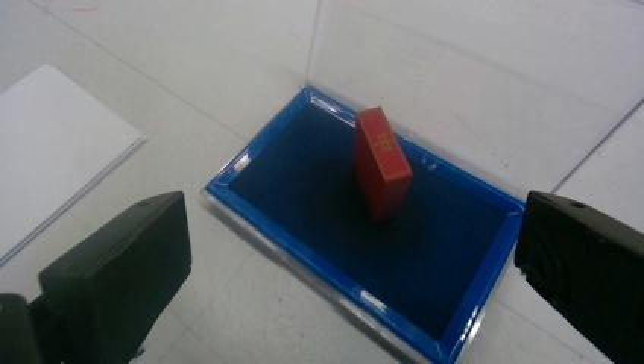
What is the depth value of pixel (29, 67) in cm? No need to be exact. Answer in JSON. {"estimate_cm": 24}
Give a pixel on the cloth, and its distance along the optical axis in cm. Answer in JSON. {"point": null, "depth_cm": null}
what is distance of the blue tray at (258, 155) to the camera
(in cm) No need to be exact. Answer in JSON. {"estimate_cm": 17}
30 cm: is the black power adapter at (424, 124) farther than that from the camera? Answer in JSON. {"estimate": null}
